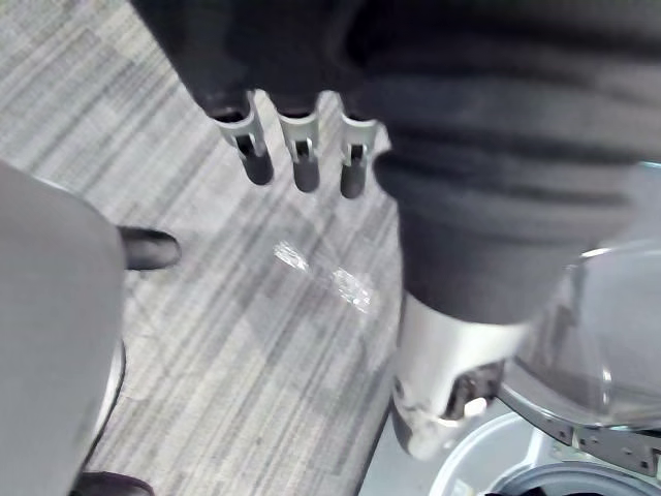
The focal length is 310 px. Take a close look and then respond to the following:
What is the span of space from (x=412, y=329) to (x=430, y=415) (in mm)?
59

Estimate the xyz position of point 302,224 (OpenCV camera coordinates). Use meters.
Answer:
(-0.078, -0.071, 0.665)

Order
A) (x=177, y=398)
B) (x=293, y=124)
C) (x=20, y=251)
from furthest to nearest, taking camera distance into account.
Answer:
(x=177, y=398) > (x=293, y=124) > (x=20, y=251)

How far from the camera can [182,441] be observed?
0.545 metres

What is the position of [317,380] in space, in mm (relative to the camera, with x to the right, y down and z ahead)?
(-43, 248, 633)

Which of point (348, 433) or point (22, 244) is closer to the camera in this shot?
point (22, 244)

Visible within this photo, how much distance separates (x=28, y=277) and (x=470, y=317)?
127 mm

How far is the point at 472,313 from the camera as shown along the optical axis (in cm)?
7.2

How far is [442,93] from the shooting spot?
46 mm

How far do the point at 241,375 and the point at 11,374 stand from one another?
54.7cm

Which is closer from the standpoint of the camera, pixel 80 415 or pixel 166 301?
pixel 80 415

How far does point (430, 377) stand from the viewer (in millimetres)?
110

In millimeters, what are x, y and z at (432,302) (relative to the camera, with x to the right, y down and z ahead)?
(23, 11, 76)

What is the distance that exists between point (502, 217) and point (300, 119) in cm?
12.3

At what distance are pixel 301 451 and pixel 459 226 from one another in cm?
67.4

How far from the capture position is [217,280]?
0.596 meters

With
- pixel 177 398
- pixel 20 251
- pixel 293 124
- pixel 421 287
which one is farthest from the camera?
pixel 177 398

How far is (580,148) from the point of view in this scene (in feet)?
0.147

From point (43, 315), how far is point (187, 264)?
52.0 cm

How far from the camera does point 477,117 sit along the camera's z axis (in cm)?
4.6

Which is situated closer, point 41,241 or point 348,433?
point 41,241

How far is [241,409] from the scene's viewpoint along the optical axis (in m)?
0.585

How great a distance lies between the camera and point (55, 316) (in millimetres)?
100
